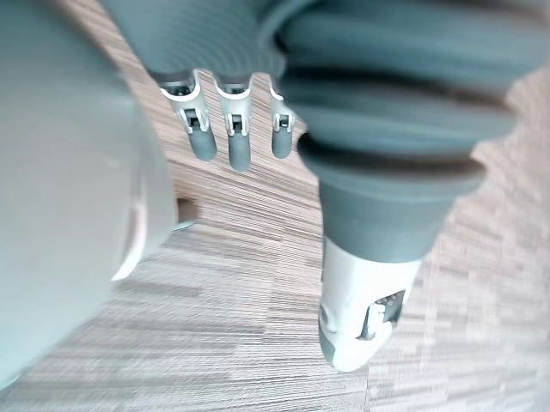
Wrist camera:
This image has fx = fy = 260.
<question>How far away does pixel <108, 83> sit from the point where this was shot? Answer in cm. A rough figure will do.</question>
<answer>About 14 cm.</answer>
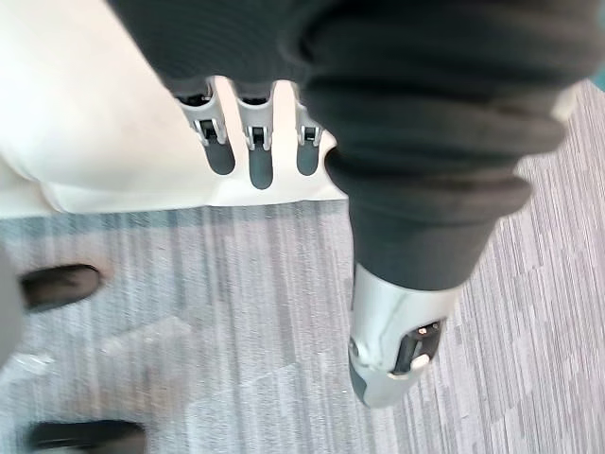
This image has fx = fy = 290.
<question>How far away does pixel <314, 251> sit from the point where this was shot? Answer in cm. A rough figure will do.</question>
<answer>About 72 cm.</answer>
